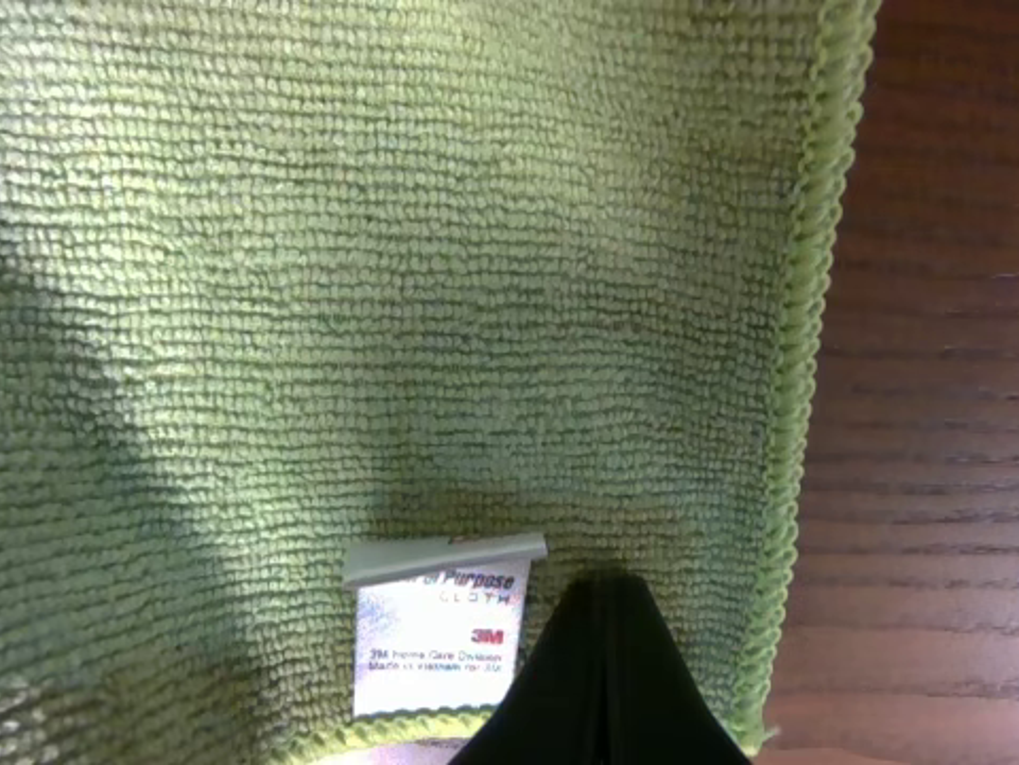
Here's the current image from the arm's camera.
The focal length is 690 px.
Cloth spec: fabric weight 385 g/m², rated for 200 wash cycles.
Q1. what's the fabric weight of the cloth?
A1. The cloth's fabric weight is 385 g/m².

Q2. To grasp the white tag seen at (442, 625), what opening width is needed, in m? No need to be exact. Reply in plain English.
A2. I'd estimate 0.02 m.

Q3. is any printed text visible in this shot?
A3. Yes, there is.

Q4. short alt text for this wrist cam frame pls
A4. Close-up of a green 3M cloth on a dark wooden surface

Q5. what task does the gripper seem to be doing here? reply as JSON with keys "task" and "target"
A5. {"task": "reaching for or handling a cloth", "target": "green cloth"}

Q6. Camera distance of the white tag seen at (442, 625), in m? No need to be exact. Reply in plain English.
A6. I'd say 0.09 m.

